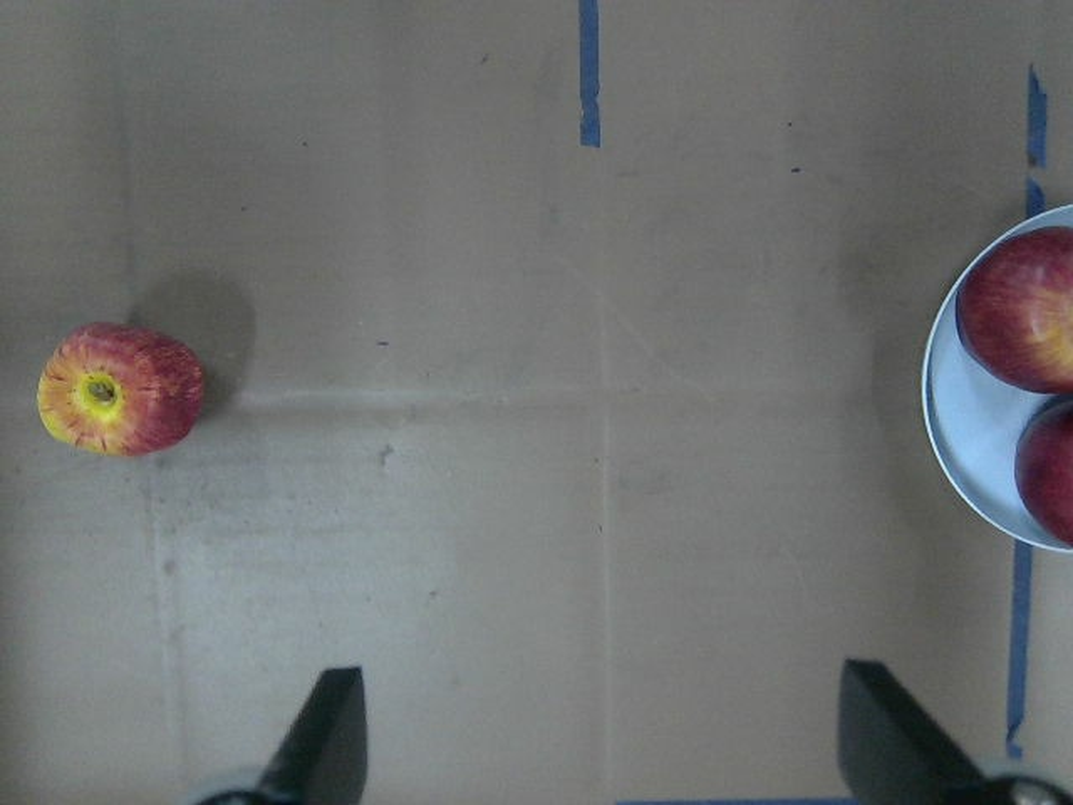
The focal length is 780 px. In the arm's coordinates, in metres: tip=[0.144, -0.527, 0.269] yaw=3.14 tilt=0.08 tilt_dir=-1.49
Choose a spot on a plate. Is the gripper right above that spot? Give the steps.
Plate: at (978, 415)
Where the gripper would land: (570, 496)
Gap right in the image ≈ 0.218 m
Gap up in the image ≈ 0.039 m
Image right, in the arm's axes = (cos(yaw), sin(yaw)) = (cos(3.14), sin(3.14)) = (-1.000, 0.002)
Image up, in the arm's axes = (-sin(yaw), cos(yaw)) = (-0.002, -1.000)
Move = gap right × image right + gap up × image up = 0.218 × (-1.000, 0.002) + 0.039 × (-0.002, -1.000) = (-0.218, -0.039) m
Target = tip + move = (0.144, -0.527) + (-0.218, -0.039) = (-0.074, -0.566) m
Length of the move = √((-0.218)² + (-0.039)²) = 0.221 m
Lined up (within 0.02 m)? 0.221 ≥ 0.02, so no
